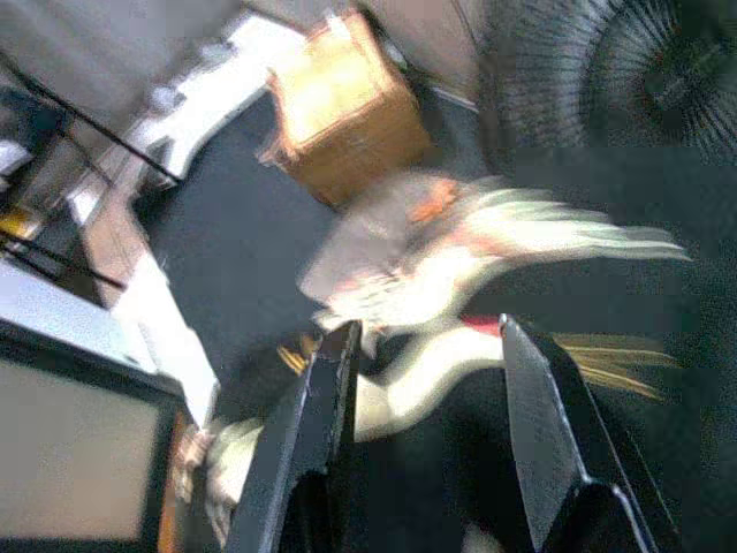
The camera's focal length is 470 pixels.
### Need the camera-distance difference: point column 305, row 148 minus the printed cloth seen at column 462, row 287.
85.7 cm.

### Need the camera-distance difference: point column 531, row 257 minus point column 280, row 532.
7.0 cm.

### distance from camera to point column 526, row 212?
14.2 cm.

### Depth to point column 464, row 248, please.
13.8 cm.

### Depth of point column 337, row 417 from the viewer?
7.3 cm.

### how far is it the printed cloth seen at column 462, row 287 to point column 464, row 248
1.3 cm.

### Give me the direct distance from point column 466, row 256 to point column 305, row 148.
90.9 cm.

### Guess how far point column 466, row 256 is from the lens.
13.7 cm.

